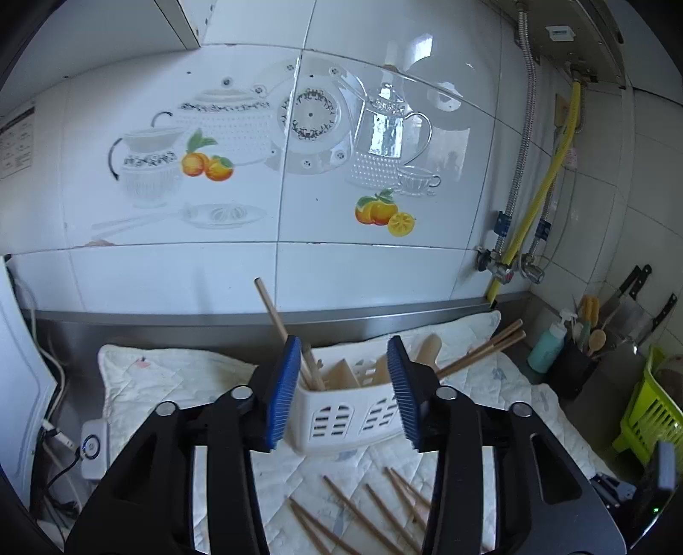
**Question:** Report the depth value at the wooden spatula seen at (427,352). Reply in plain English.
**Answer:** The depth is 33.3 cm.

**Question:** Figure out whether the yellow hose seen at (538,205) or the white slotted utensil caddy seen at (342,416) is nearer the camera. Reply in plain English.
**Answer:** The nearer one is the white slotted utensil caddy.

**Question:** Depth to point (485,133), please. Reply in plain English.
**Answer:** The depth is 35.0 cm.

**Question:** What's the depth of point (203,364) in this frame? Reply in plain English.
**Answer:** Its depth is about 32.8 cm.

